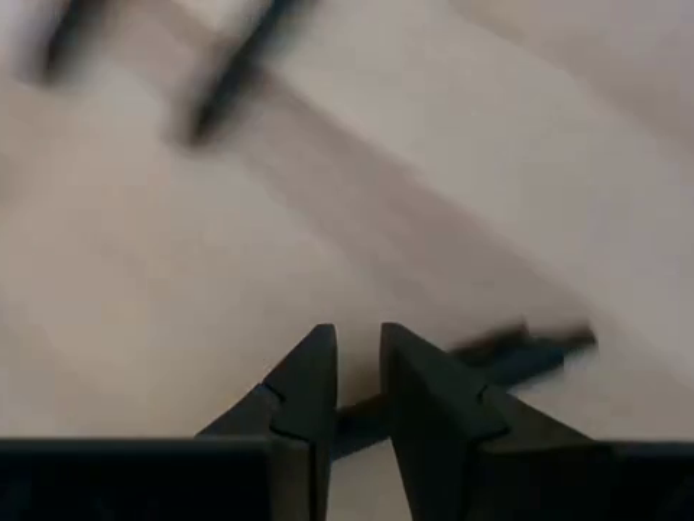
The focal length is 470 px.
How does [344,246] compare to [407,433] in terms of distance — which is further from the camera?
[344,246]

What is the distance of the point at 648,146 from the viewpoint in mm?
118

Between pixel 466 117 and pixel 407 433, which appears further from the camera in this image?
pixel 466 117

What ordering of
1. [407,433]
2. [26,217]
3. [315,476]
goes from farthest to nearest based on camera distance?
[26,217] → [407,433] → [315,476]

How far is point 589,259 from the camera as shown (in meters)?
0.114

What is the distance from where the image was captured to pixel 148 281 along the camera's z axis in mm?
110

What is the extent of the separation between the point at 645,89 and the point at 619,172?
0.022m

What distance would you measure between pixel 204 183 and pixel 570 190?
8.9 cm

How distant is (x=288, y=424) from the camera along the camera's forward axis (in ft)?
0.199

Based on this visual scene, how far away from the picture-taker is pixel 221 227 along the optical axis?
11.2cm

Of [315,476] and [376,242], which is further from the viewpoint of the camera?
[376,242]

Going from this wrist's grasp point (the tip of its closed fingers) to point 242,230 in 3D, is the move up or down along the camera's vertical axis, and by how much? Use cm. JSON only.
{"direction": "up", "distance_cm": 2.6}

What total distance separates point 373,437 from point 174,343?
0.052 meters

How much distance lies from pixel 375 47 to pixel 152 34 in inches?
2.26

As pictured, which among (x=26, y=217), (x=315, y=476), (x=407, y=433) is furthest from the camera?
(x=26, y=217)

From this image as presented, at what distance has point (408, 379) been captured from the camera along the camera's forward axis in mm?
85

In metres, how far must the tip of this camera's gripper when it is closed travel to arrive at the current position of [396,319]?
0.011

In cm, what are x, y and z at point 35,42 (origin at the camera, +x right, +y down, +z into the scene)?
(-8.2, -5.7, 11.6)

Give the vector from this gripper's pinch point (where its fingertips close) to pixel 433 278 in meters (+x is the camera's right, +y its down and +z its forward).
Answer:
(0.018, -0.015, 0.003)

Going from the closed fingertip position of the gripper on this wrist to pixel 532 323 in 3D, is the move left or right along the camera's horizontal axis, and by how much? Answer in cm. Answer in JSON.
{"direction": "right", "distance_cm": 4.1}

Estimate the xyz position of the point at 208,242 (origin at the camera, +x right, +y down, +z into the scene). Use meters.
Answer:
(-0.034, -0.004, 0.112)

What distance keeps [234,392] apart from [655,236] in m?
0.106

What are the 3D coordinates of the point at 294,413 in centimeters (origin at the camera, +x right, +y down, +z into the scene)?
(-0.7, 2.1, 6.4)

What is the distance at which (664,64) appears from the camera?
120mm

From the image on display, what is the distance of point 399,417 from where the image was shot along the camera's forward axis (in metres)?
0.091

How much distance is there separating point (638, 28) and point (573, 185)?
1.72 inches

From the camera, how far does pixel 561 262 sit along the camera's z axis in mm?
114
